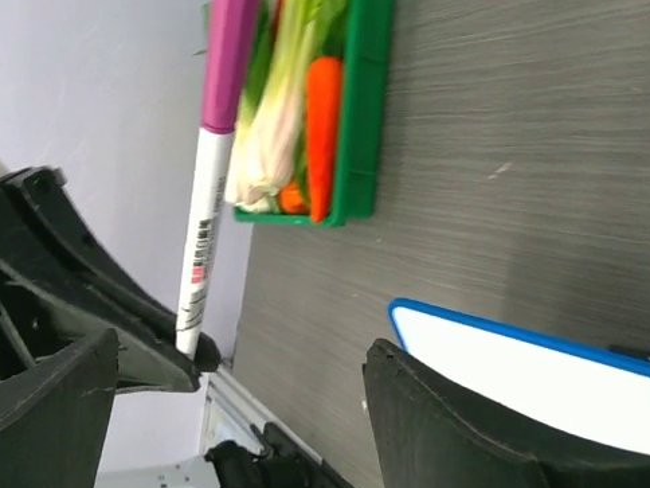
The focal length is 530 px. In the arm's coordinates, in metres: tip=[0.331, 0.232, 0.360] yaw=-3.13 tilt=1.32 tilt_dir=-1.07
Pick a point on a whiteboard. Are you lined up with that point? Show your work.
Whiteboard: pixel (600, 395)
Spot straight below the gripper: (616, 350)
Error right in the image ≈ -0.014 m
Error up in the image ≈ -0.022 m
Image right, in the arm's axes = (cos(yaw), sin(yaw)) = (cos(-3.13), sin(-3.13)) = (-1.000, -0.012)
Image up, in the arm's axes = (-sin(yaw), cos(yaw)) = (0.012, -1.000)
Move = error right × image right + error up × image up = -0.014 × (-1.000, -0.012) + (-0.022) × (0.012, -1.000) = (0.014, 0.022) m
New position = tip + move = (0.331, 0.232) + (0.014, 0.022) = (0.345, 0.254) m
Distance to move = √(0.014² + 0.022²) = 0.026 m
Lined up (within 0.02 m)? 0.026 ≥ 0.02, so no
